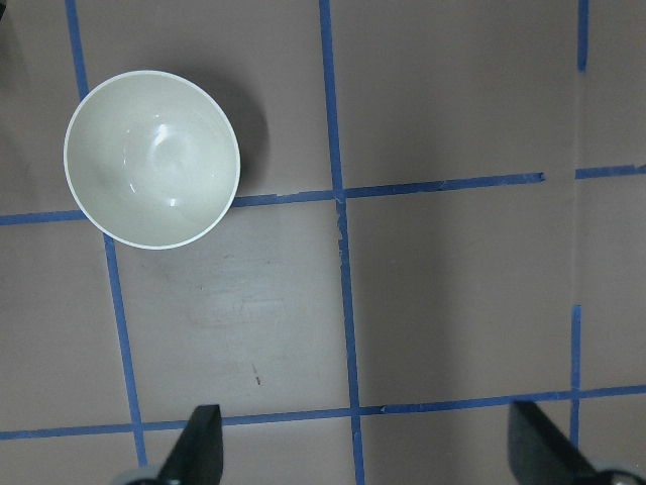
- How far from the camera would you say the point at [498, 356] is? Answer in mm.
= 504
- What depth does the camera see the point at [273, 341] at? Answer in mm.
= 502
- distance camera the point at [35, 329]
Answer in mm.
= 501
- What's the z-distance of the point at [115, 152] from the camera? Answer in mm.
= 453
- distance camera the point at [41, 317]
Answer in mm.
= 499
